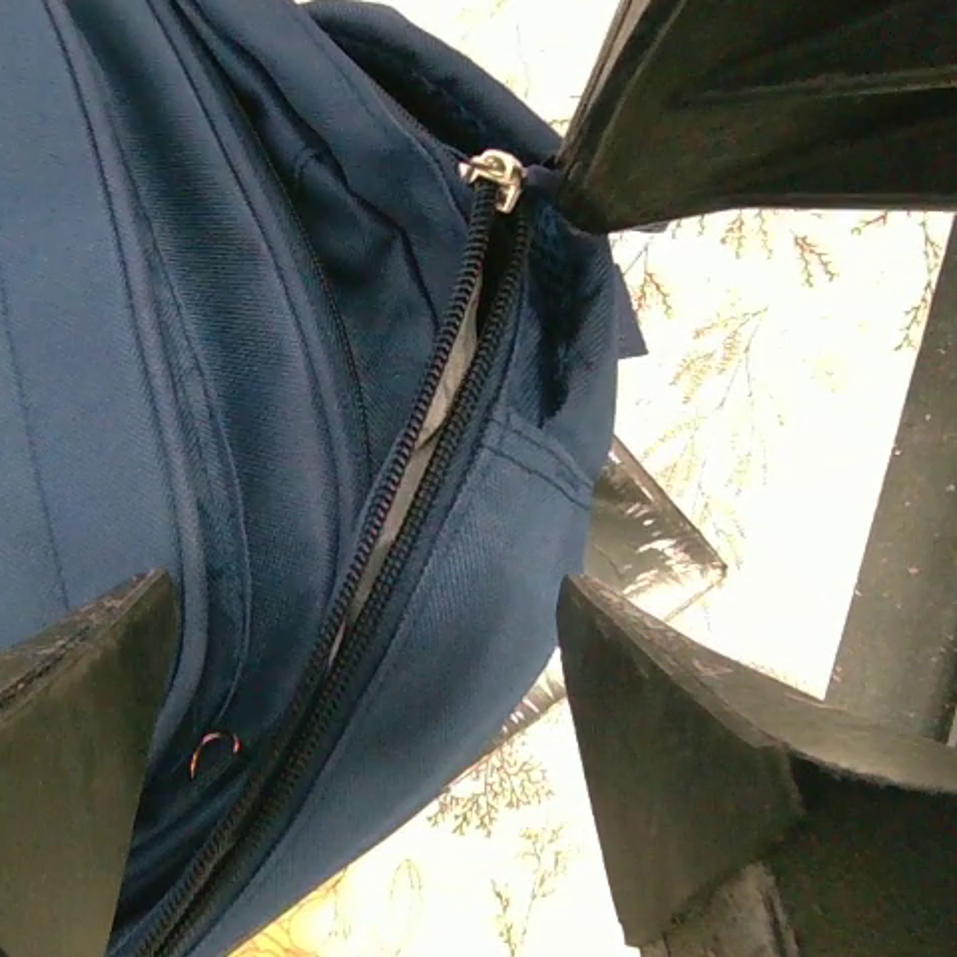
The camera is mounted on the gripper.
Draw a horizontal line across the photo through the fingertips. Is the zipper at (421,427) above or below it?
above
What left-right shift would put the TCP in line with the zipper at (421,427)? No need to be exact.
1 cm to the right
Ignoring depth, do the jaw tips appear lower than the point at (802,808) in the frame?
no
